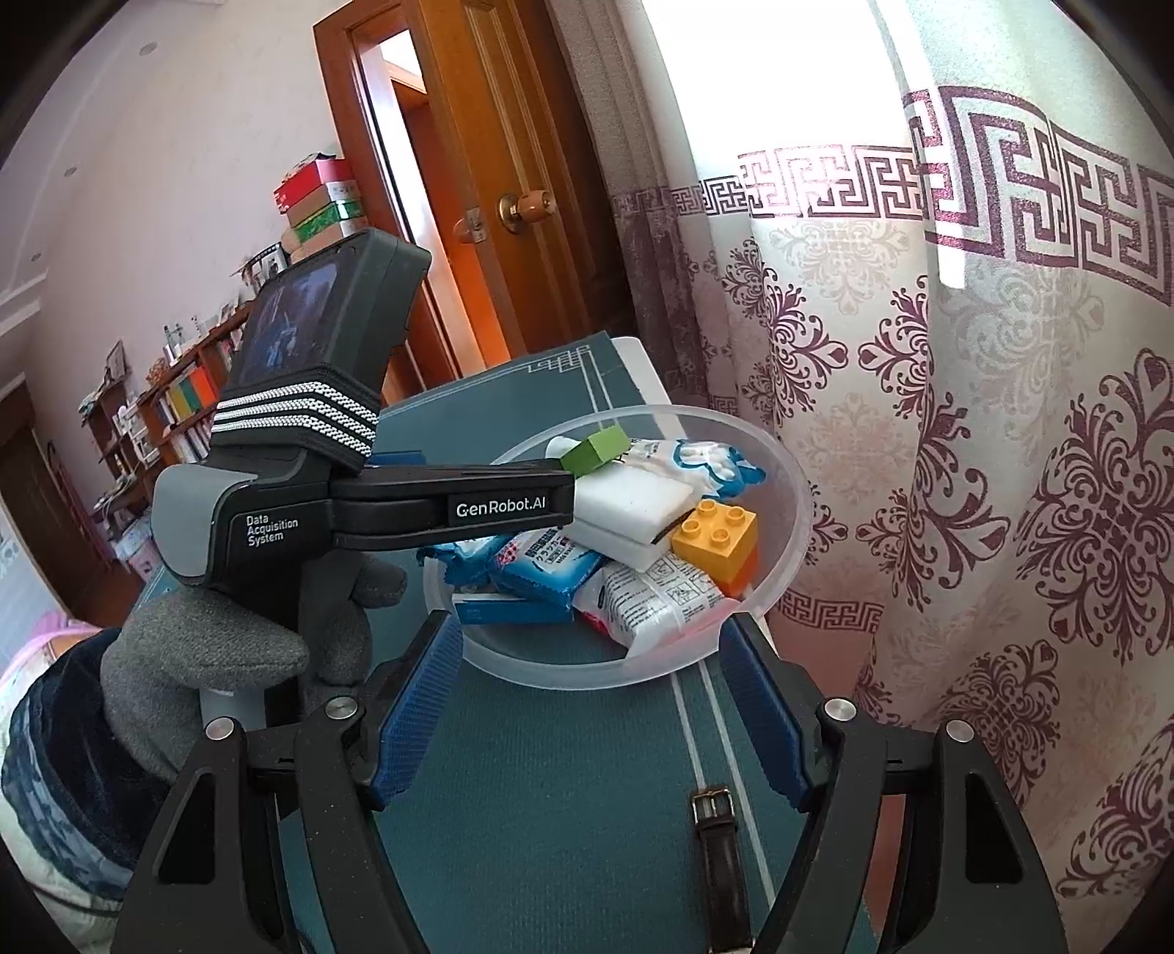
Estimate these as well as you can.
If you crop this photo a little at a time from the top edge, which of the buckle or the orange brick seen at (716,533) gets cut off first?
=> The orange brick.
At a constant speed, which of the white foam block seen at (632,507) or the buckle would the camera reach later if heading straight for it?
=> The white foam block.
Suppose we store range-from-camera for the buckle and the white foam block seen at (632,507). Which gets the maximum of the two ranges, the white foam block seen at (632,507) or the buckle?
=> The white foam block.
